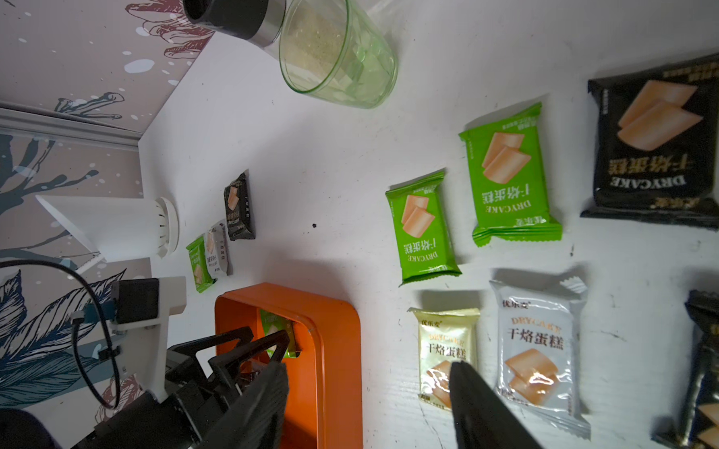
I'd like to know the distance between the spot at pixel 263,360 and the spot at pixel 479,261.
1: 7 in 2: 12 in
2
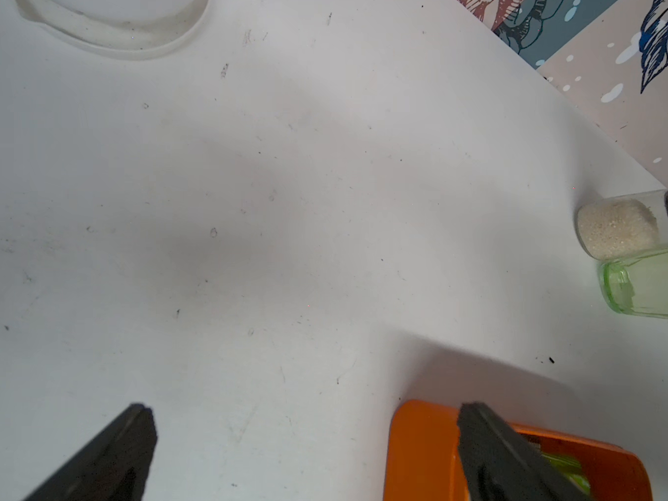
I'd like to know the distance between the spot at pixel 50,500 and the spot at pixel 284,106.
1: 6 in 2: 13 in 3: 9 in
3
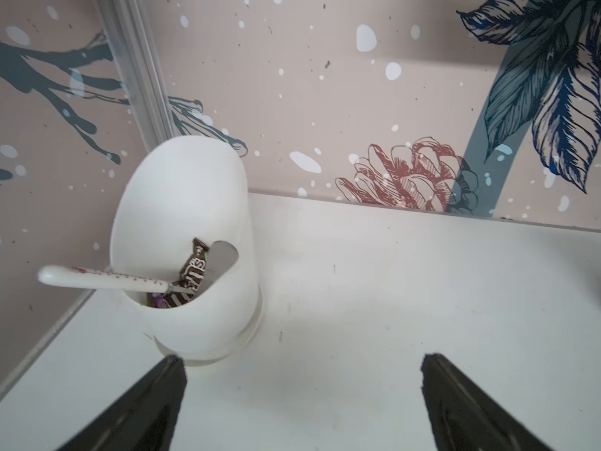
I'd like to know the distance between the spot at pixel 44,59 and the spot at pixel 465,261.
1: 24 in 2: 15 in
1
